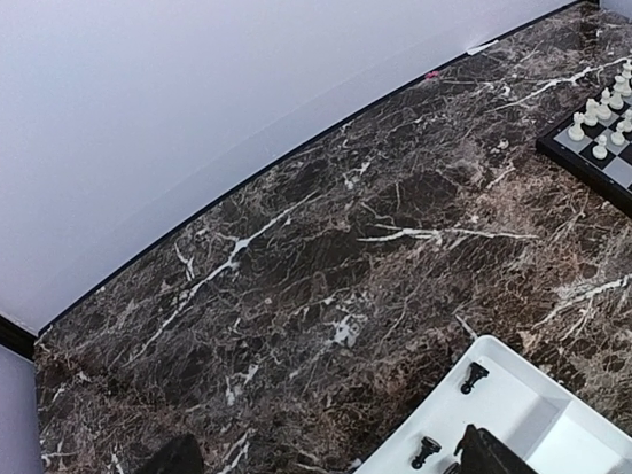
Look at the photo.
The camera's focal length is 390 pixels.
Camera distance of the white tray at pixel <561, 430>?

21.7 cm, roughly.

Pick the nearer of the surface at <572, 121> and the surface at <176, 179>.

Looks like the surface at <572, 121>.

I need to know which is nearer the camera, the surface at <22, 364> or the surface at <137, 113>.

The surface at <137, 113> is closer.

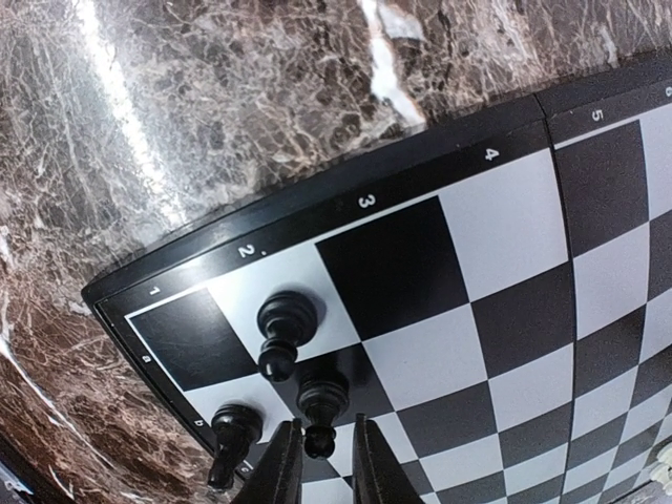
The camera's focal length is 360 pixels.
Camera distance of the board at pixel <504, 242>?

8.4 cm, roughly.

Pick the nearer of the surface at <521, 183> and the surface at <251, 366>.

Looks like the surface at <521, 183>.

I need to know which is nearer the camera, the surface at <538, 333> or the surface at <600, 480>.

The surface at <538, 333> is closer.

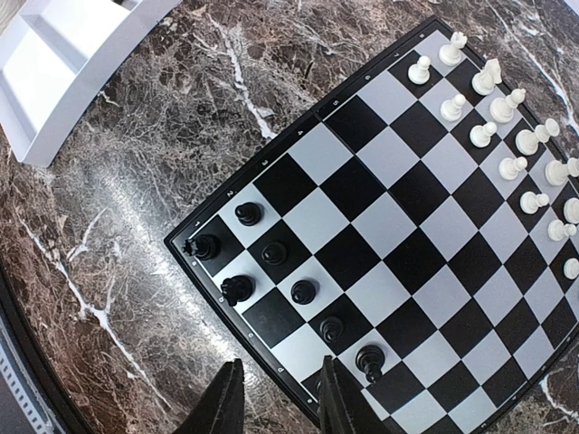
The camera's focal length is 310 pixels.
Camera distance of the board at pixel <362, 190>?

19.6 cm, roughly.

Pick the nearer of the surface at <93, 32> and the surface at <399, 71>.

Looks like the surface at <399, 71>.

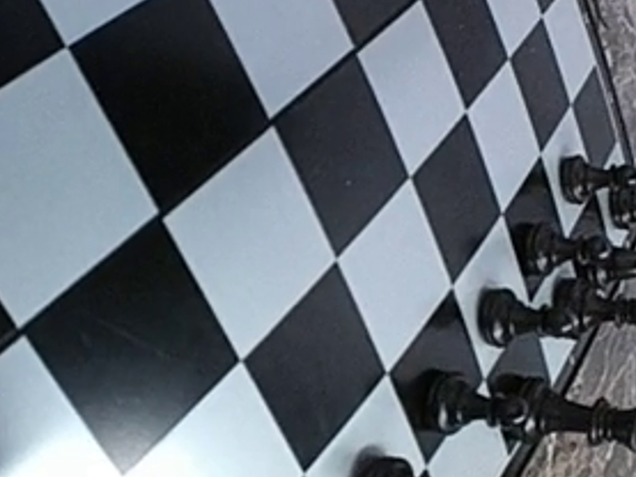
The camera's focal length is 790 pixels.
Camera distance of the surface at <242, 455>?

14.5 cm, roughly.

Pick the nearer of the surface at <568, 301> and the surface at <274, 326>.

Looks like the surface at <274, 326>.

